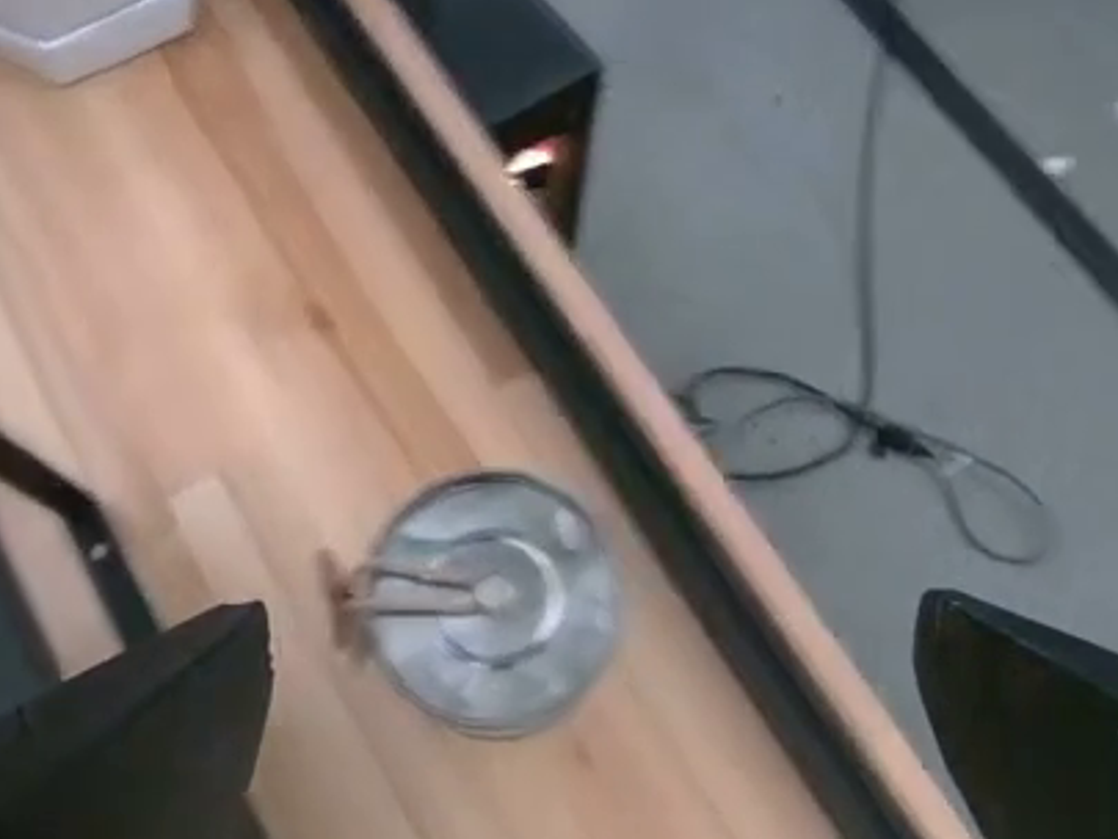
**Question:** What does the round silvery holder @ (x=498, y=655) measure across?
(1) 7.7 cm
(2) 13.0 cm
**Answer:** (1) 7.7 cm

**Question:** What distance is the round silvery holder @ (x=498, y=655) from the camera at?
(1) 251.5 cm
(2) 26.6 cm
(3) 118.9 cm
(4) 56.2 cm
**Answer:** (2) 26.6 cm

